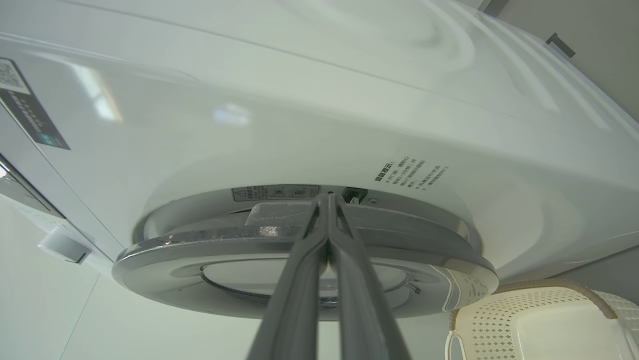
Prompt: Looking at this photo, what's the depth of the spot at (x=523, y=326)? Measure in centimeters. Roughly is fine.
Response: Approximately 43 centimeters.

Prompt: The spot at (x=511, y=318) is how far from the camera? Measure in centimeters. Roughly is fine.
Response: Its depth is about 42 centimeters.

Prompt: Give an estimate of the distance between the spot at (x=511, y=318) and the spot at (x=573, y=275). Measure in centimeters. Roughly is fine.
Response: Looks like 17 centimeters.

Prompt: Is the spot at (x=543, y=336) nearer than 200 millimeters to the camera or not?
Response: No

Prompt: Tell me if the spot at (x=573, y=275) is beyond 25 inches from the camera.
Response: No

